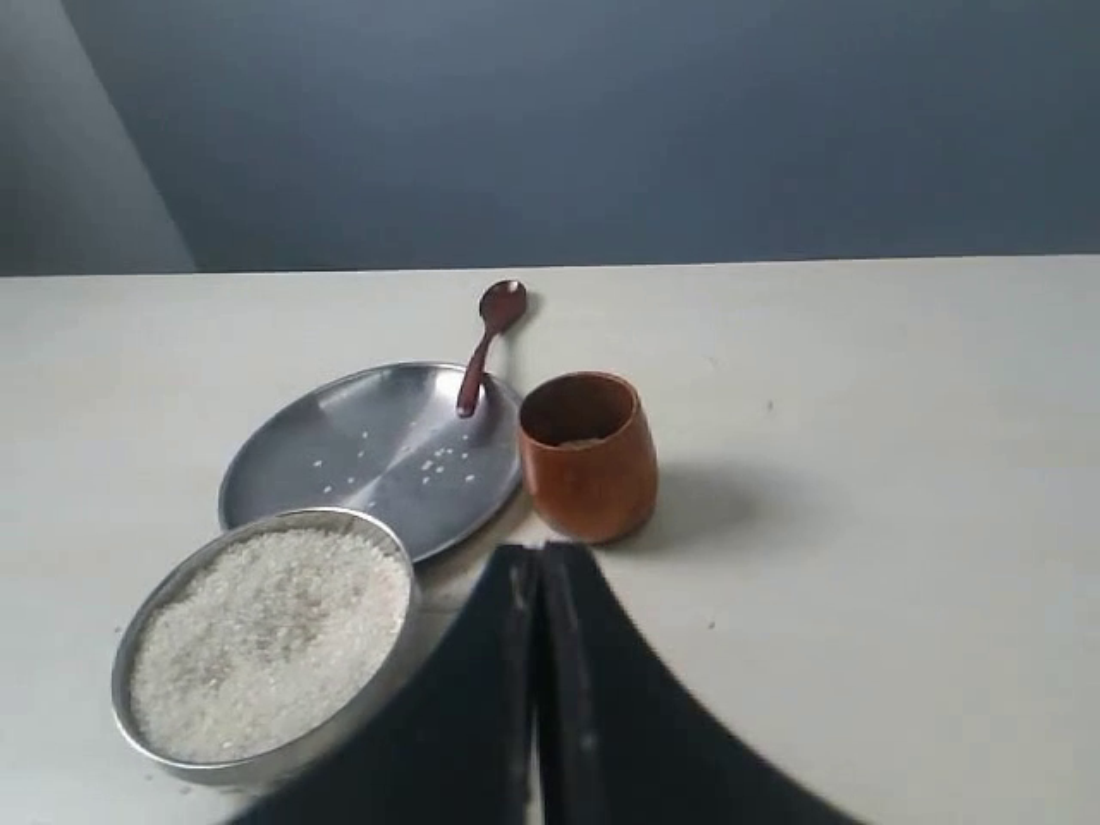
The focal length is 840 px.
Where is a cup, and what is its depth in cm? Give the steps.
Position in the image: (605, 490)
Opposite edges: (574, 373), (601, 542)
Size in the image = sqrt((601 - 574)**2 + (542 - 373)**2) = 171 px
Physical size ~ 9.3 cm
Depth = focal length * physical size / size in the image = 840 * 9.3 / 171 = 45.7 cm
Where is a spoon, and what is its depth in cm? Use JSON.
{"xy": [502, 308], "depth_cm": 67.2}
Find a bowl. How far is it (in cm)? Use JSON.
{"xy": [262, 769], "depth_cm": 33.4}
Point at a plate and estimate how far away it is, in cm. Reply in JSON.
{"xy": [375, 442], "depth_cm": 57.4}
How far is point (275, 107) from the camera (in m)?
1.027
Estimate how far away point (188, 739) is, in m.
0.349
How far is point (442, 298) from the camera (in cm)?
72.8
